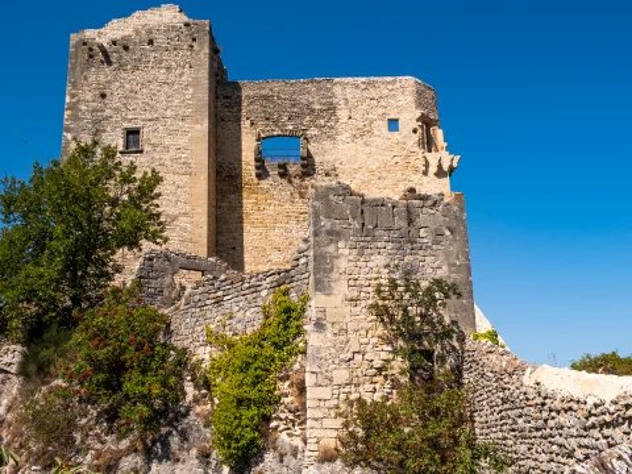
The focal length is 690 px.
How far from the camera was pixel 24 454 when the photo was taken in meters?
12.5

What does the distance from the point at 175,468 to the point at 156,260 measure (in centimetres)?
586

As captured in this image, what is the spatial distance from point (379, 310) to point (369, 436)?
1797mm

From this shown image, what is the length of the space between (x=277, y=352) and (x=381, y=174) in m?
14.7

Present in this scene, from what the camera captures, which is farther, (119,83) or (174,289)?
(119,83)

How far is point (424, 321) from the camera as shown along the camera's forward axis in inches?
401

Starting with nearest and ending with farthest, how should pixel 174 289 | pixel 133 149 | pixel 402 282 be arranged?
pixel 402 282 < pixel 174 289 < pixel 133 149

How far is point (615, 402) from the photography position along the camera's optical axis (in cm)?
656

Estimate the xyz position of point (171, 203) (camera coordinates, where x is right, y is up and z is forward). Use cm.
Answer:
(-448, 105, 2142)

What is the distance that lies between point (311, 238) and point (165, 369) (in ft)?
13.3

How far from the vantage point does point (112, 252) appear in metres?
16.7

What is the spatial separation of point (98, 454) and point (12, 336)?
4.77 metres

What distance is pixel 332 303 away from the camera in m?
10.0

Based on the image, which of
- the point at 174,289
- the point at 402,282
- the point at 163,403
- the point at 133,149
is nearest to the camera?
the point at 402,282

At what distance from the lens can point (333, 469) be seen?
9.30 meters

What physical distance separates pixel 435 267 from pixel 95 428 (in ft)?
22.2

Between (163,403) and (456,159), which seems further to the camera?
(456,159)

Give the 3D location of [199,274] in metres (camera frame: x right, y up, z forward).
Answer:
(-3.30, -1.06, 19.52)

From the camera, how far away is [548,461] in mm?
7707

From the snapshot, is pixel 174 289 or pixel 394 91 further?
pixel 394 91

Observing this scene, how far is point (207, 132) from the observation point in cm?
2223

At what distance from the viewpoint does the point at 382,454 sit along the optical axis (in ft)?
29.7

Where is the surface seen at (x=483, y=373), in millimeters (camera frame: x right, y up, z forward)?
(2306, -1871, 9461)
